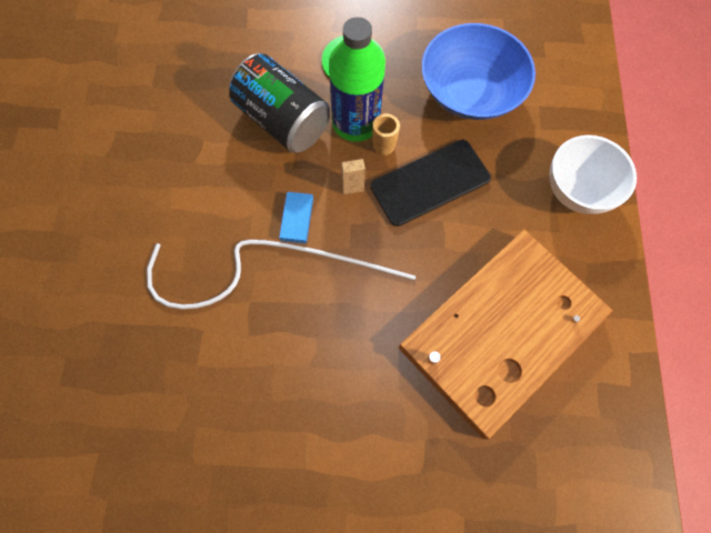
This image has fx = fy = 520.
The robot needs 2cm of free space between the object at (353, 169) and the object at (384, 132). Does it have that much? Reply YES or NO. YES
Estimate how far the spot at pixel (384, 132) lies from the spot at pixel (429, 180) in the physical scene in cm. 9
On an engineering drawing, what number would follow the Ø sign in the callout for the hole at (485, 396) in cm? 2
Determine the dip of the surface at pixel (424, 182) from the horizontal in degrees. 0
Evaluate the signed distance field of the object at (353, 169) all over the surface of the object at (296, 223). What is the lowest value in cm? 4
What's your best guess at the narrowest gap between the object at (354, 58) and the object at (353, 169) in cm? 6
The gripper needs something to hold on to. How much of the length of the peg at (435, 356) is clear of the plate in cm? 2
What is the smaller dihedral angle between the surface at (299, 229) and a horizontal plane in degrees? 0
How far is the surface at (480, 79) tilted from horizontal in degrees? 0
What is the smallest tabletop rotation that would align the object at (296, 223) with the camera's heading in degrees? 5
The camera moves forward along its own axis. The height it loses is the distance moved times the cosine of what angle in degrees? 19
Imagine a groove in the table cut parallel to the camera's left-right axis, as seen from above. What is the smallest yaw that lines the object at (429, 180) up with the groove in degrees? 28
